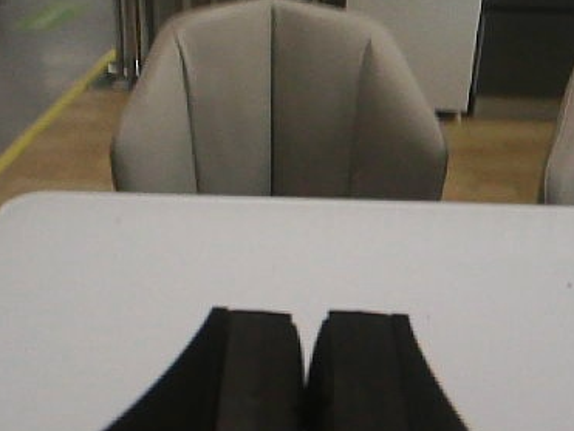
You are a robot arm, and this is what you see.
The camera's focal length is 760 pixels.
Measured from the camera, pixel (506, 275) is 0.78 m away.
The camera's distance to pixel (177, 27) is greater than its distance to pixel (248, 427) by 1.07 m.
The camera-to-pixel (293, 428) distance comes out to 0.09 m.
